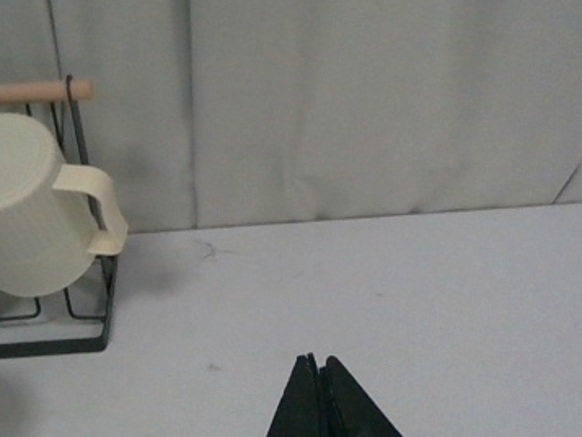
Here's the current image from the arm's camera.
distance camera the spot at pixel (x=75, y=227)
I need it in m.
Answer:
0.400 m, roughly.
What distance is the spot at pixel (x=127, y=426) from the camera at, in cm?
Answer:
Approximately 40.2 cm.
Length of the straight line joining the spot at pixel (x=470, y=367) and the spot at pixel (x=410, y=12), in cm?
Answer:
I get 25.9 cm.
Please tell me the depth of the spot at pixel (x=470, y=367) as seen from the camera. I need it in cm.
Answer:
Somewhere near 45.7 cm.
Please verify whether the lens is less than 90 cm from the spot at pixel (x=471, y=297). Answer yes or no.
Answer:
Yes
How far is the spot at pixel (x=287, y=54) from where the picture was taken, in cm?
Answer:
About 48.9 cm from the camera.
